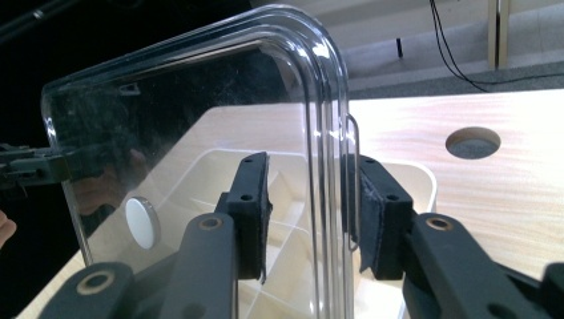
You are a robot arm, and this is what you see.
From the viewpoint of this photo, the spot at (440, 72) is one hundred forty-one centimetres away.
Of the spot at (56, 52) and the spot at (535, 251), the more distant from the viewpoint is the spot at (56, 52).
Comparing the spot at (499, 189) and the spot at (435, 23), the more distant object is the spot at (435, 23).
From where the picture was taken, the spot at (548, 299) is about six centimetres away.
The spot at (56, 52) lies at a distance from the spot at (440, 72) of about one hundred sixty-five centimetres.
The camera depth at the spot at (16, 84) is ninety-eight centimetres.
The segment joining the spot at (548, 299) and the spot at (435, 23) has a length of one hundred forty-three centimetres.
The spot at (16, 84) and the spot at (499, 189) sit about one hundred thirty-four centimetres from each other.
